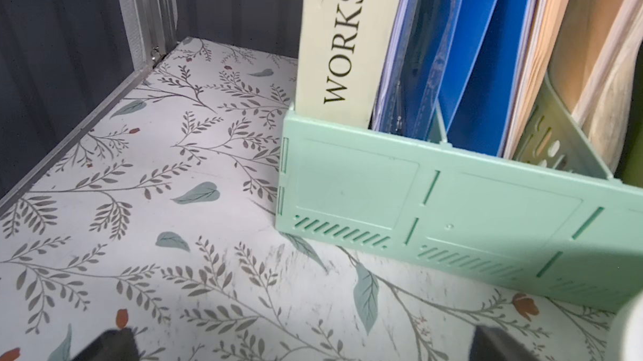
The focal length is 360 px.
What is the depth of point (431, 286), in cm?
22.2
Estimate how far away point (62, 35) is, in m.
0.32
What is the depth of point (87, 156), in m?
0.27
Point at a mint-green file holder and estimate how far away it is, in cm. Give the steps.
Location: (570, 235)
Opposite edges: (525, 290), (566, 111)
Apparent size = √((566 − 525)² + (290 − 111)²) = 184 px
Physical size ≈ 10.5 cm
Distance from the camera = focal length × physical size ÷ apparent size = 360 × 10.5 ÷ 184 = 20.5 cm
